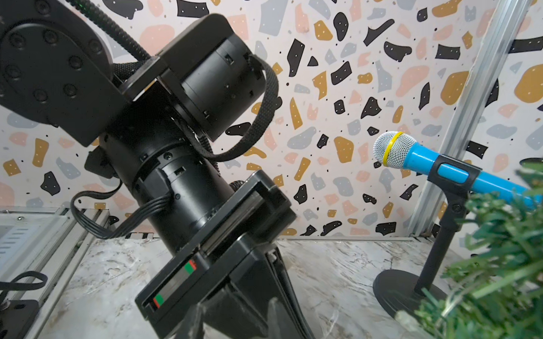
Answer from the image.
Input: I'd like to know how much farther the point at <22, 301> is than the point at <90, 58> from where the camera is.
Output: ~14.0 cm.
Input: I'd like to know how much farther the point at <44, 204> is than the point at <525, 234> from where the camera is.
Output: ~30.8 cm.
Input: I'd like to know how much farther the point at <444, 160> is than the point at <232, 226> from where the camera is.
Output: ~24.2 cm.
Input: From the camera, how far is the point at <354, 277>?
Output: ~43.5 cm.
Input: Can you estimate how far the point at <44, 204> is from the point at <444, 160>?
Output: ~65.4 cm.
